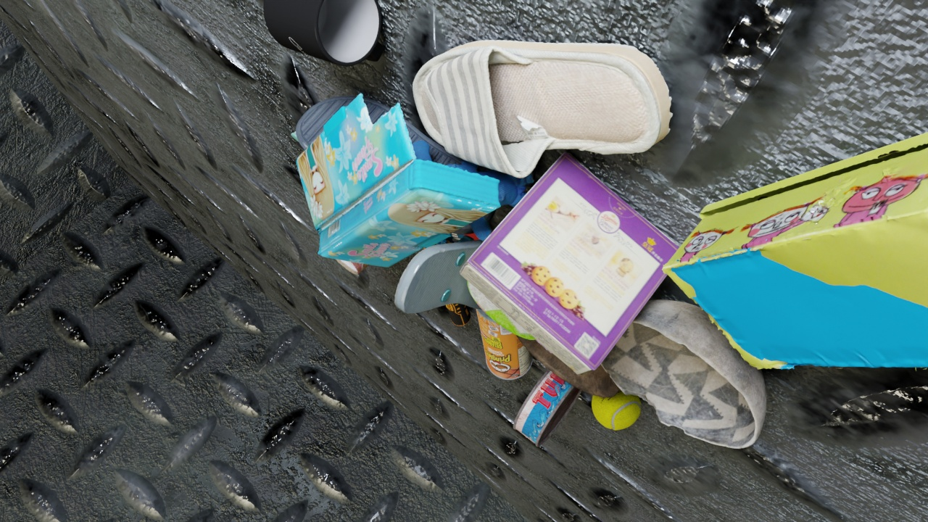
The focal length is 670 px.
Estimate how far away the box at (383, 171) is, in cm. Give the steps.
Edges: (300, 181), (498, 181)
Actual span across the view ≈ 19.7 cm
Span in the image = 498 - 300 = 198 px
Depth = focal length · actual span / span in the image = 670 · 19.7 / 198 = 66.7 cm
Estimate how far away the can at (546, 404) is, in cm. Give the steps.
Edges: (564, 380), (523, 435)
Actual span across the view ≈ 10.2 cm
Span in the image = √((564 - 523)² + (435 - 380)²) = 69 px
Depth = focal length · actual span / span in the image = 670 · 10.2 / 69 = 99.0 cm
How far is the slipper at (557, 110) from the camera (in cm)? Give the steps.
Edges: (415, 105), (671, 113)
Actual span across the view ≈ 21.5 cm
Span in the image = √((671 - 415)² + (113 - 105)²) = 256 px
Depth = focal length · actual span / span in the image = 670 · 21.5 / 256 = 56.3 cm
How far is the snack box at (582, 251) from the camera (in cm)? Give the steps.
Edges: (506, 215), (633, 321)
Actual span across the view ≈ 14.8 cm
Span in the image = √((633 - 506)² + (321 - 215)²) = 165 px
Depth = focal length · actual span / span in the image = 670 · 14.8 / 165 = 60.1 cm
